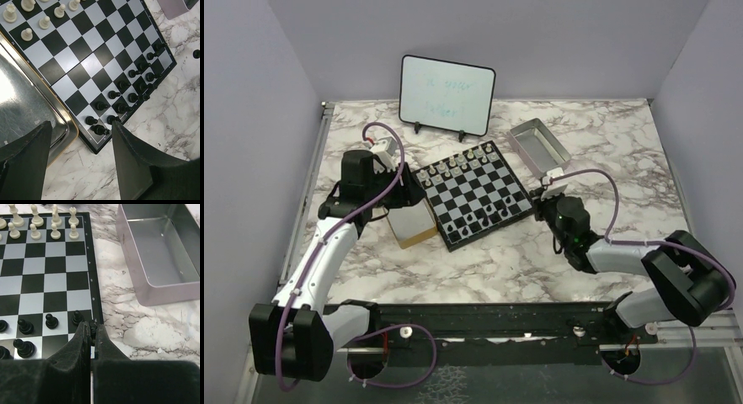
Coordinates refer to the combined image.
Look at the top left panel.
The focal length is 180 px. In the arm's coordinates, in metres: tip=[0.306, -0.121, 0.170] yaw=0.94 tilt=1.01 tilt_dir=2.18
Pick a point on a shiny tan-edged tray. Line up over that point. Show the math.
Shiny tan-edged tray: pixel (16, 112)
Where the gripper would land: (40, 119)
Error right in the picture ≈ -0.038 m
Error up in the picture ≈ 0.011 m
Picture right, in the arm's axes = (cos(yaw), sin(yaw)) = (cos(0.94), sin(0.94)) = (0.590, 0.808)
Picture up, in the arm's axes = (-sin(yaw), cos(yaw)) = (-0.808, 0.590)
Move = error right × picture right + error up × picture up = -0.038 × (0.590, 0.808) + 0.011 × (-0.808, 0.590) = (-0.031, -0.024) m
Target = tip + move = (0.306, -0.121) + (-0.031, -0.024) = (0.275, -0.145) m
Distance to move = √((-0.031)² + (-0.024)²) = 0.039 m
Lined up before moving (within 0.02 m)? 0.039 ≥ 0.02, so no
